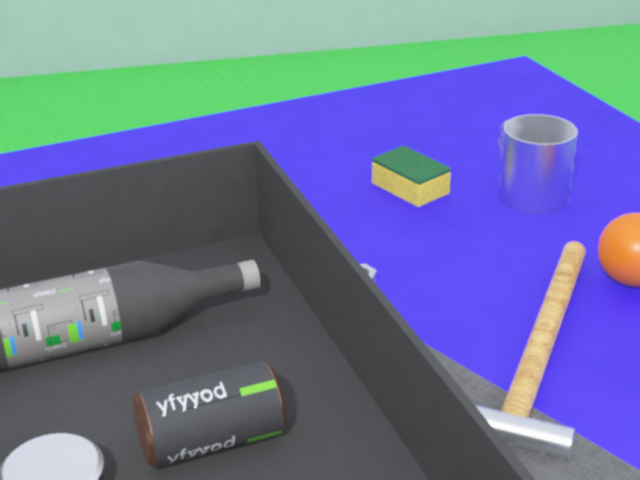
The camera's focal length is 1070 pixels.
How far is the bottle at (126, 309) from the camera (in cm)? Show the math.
Physical size ~ 7.3 cm
Opposite edges: (117, 266), (133, 338)
Size in the image = sqrt((133 - 117)**2 + (338 - 266)**2) = 74 px
Depth = focal length * physical size / size in the image = 1070 * 7.3 / 74 = 105.6 cm
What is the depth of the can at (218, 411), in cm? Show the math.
Physical size ~ 12.8 cm
Opposite edges: (137, 432), (283, 395)
Size in the image = sqrt((283 - 137)**2 + (432 - 395)**2) = 151 px
Depth = focal length * physical size / size in the image = 1070 * 12.8 / 151 = 90.7 cm
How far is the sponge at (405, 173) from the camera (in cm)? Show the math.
Physical size ~ 10.5 cm
Opposite edges: (373, 158), (448, 193)
Size in the image = sqrt((448 - 373)**2 + (193 - 158)**2) = 83 px
Depth = focal length * physical size / size in the image = 1070 * 10.5 / 83 = 135.4 cm
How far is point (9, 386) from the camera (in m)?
1.019
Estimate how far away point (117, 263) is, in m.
1.209
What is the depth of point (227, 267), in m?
1.099
